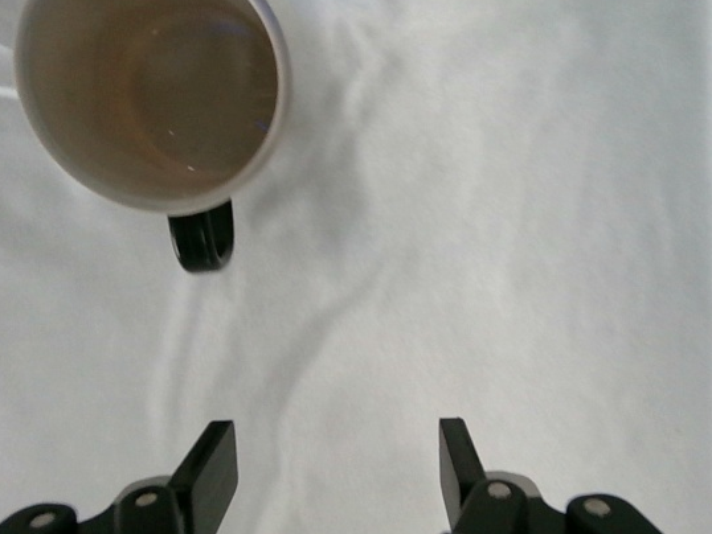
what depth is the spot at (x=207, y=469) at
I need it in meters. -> 0.131 m
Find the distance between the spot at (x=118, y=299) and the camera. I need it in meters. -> 0.282 m
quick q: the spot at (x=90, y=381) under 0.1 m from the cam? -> nope
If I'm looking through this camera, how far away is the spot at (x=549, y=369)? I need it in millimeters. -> 312 mm
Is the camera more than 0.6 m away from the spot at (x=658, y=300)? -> nope
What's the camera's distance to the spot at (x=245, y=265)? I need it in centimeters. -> 28.3 cm
